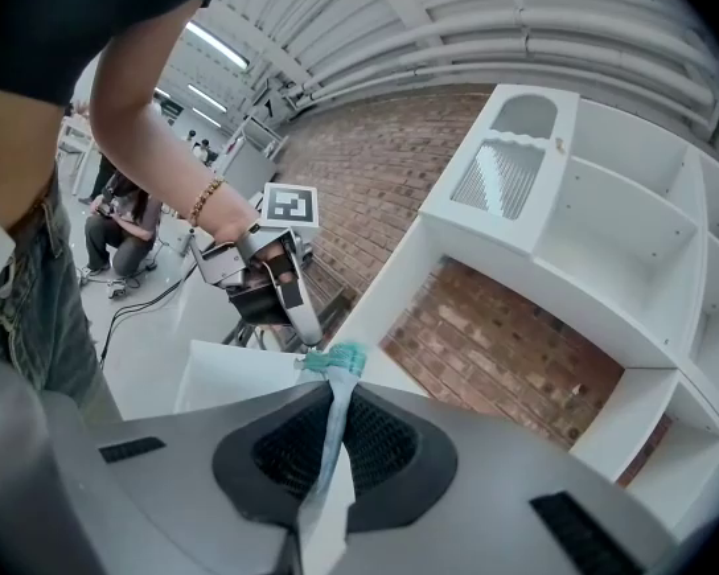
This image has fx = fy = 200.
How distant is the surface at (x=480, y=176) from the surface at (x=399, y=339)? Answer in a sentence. Measured in 3D, the distance from the surface at (x=399, y=339) to the surface at (x=480, y=176) is 615 millimeters.
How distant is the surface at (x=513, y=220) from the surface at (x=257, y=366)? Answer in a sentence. Measured in 3D, the distance from the surface at (x=257, y=366) to the surface at (x=513, y=220) is 632 millimeters.
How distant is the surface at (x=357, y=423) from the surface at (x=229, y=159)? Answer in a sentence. Measured in 3D, the distance from the surface at (x=229, y=159) to the surface at (x=357, y=423) is 2542 millimeters.
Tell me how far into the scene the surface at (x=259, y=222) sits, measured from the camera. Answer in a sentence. The z-distance from the camera to the surface at (x=259, y=222) is 184 millimeters.
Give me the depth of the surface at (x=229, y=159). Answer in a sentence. The distance between the camera and the surface at (x=229, y=159) comes out to 1654 millimeters.
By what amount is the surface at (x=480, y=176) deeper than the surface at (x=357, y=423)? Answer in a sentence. The surface at (x=480, y=176) is farther from the camera than the surface at (x=357, y=423) by 353 millimeters.
